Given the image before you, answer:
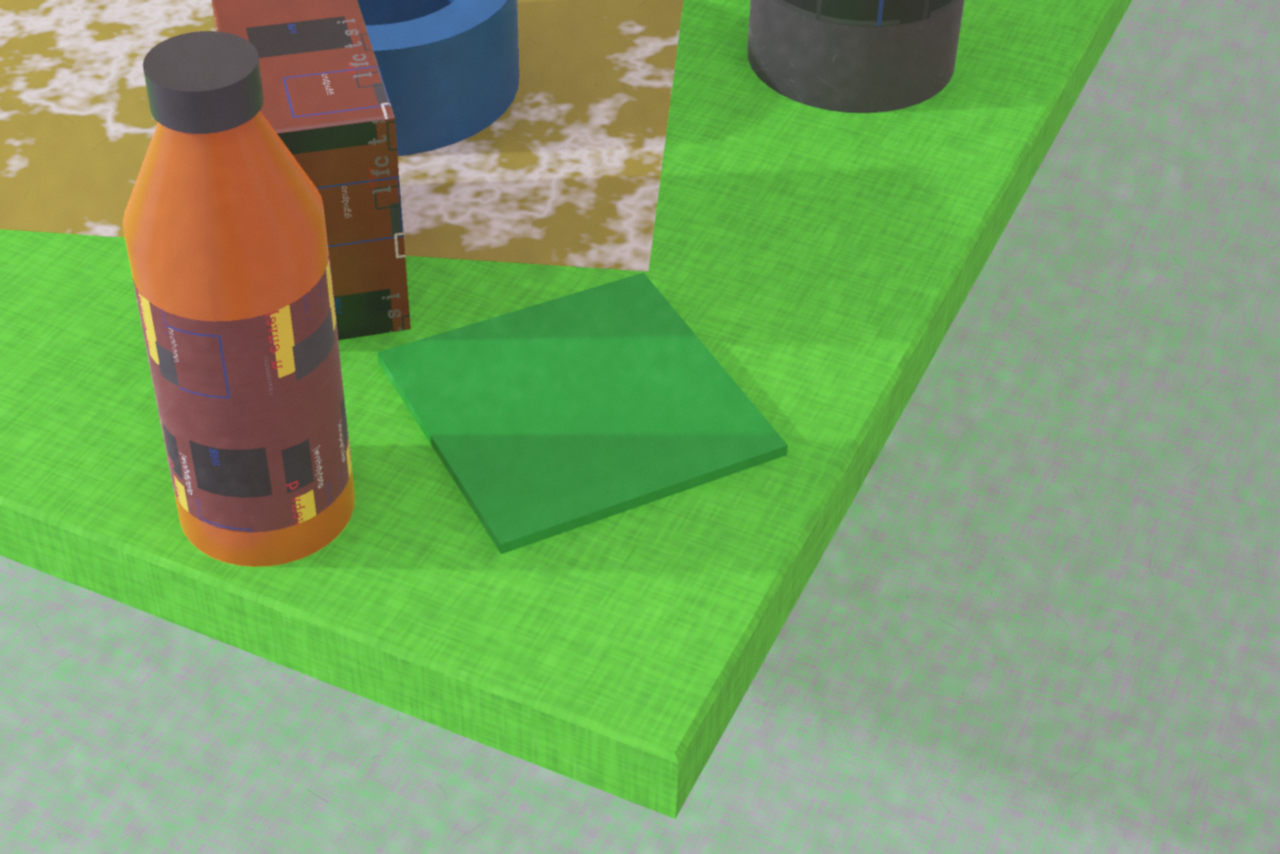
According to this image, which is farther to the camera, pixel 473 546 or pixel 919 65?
pixel 919 65

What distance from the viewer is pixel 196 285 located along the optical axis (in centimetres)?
53.2

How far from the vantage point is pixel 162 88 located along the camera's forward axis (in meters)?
0.51

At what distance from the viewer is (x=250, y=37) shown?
0.67 m

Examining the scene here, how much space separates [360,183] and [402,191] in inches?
4.29

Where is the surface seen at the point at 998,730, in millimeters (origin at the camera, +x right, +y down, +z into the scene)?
(244, 207, 1340)

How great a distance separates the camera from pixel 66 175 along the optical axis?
0.76m

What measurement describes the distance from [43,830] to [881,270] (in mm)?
786

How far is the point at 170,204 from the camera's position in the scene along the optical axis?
1.722 feet

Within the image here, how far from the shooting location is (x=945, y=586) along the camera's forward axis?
143.9 centimetres

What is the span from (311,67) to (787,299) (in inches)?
7.35

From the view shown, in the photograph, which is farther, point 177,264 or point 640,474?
point 640,474

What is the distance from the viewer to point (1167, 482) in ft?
5.01

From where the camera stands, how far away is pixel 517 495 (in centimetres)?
62.3

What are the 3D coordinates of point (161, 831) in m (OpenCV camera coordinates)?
(-0.308, 0.260, 1.265)

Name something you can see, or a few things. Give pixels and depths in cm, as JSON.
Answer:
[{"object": "tile", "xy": [577, 410], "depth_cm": 65.4}]

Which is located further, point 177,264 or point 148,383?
point 148,383

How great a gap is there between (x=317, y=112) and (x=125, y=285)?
12.2 centimetres
